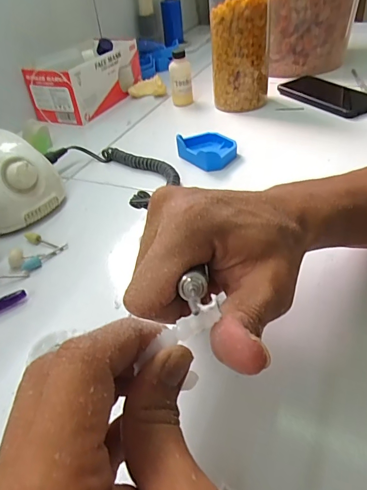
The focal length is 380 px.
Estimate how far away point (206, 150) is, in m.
0.492
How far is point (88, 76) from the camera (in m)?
0.655
